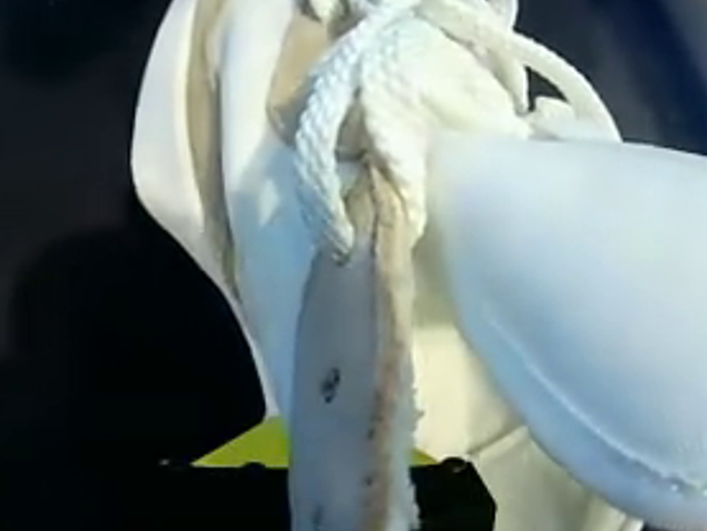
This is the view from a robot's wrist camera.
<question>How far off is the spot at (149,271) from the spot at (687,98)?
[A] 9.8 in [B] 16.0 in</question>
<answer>[B]</answer>
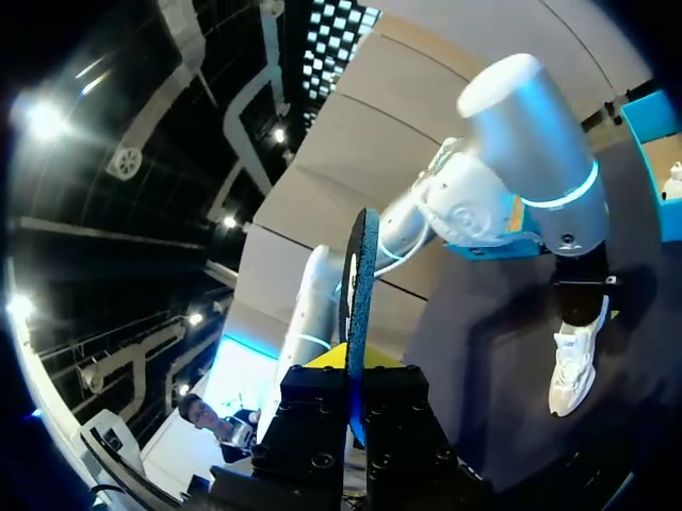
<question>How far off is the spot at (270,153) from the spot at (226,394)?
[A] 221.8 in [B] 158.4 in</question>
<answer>[A]</answer>
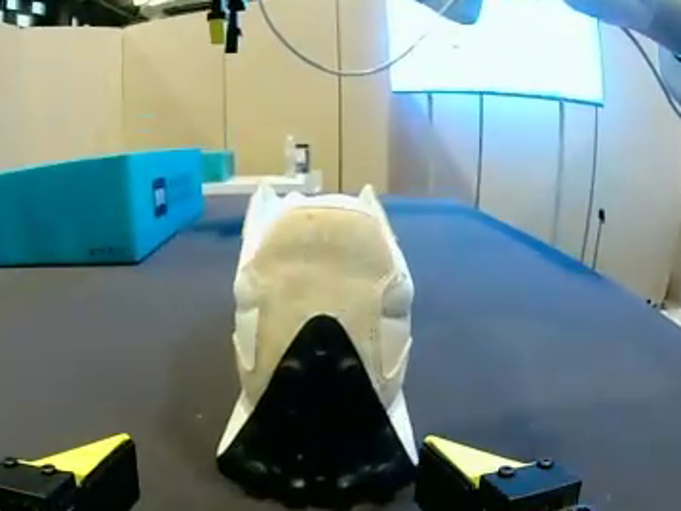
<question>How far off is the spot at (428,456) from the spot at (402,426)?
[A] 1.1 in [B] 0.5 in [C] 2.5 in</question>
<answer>[C]</answer>
